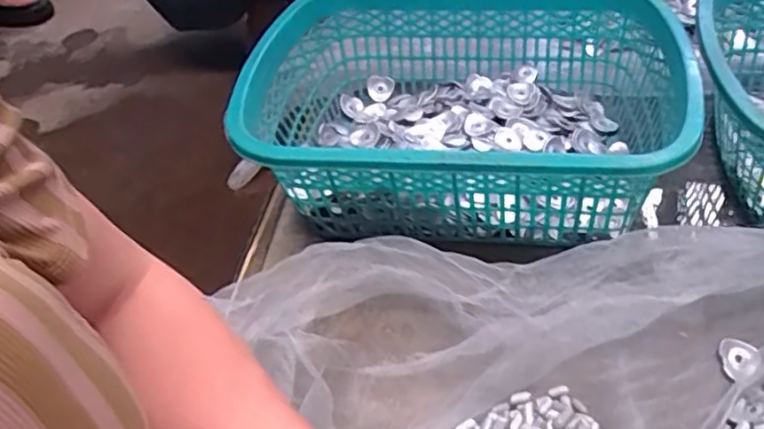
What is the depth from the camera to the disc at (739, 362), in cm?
56.2
